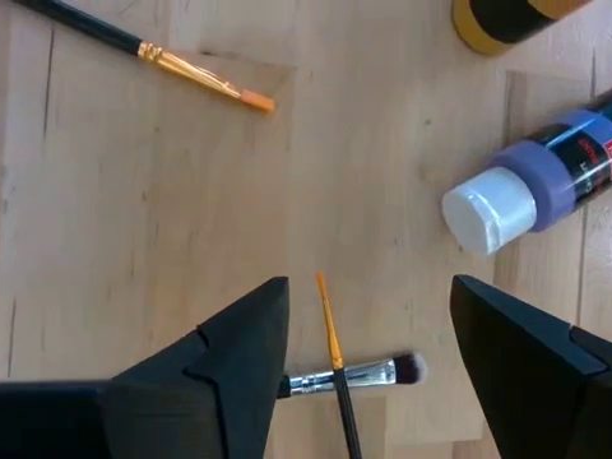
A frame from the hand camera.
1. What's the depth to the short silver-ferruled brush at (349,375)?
15.6 cm
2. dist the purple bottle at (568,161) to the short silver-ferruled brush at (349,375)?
10.9 cm
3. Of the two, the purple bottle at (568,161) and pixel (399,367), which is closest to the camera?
the purple bottle at (568,161)
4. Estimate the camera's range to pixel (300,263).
15.3 cm
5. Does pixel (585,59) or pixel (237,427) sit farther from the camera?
pixel (585,59)
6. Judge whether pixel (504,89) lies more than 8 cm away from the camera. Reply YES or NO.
YES
